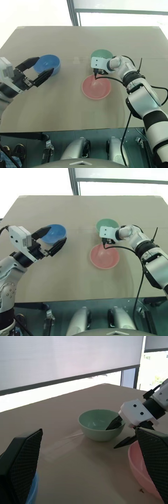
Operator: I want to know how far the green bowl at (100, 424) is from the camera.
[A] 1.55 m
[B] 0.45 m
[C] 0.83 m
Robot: B
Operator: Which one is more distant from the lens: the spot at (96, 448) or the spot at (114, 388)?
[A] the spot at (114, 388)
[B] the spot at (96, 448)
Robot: A
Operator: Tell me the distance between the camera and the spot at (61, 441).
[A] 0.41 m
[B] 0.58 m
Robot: A
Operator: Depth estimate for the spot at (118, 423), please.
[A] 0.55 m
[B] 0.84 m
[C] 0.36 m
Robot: C
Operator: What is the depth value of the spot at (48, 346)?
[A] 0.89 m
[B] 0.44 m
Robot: A
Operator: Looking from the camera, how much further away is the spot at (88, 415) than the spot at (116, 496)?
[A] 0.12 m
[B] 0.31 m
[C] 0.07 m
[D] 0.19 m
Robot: D
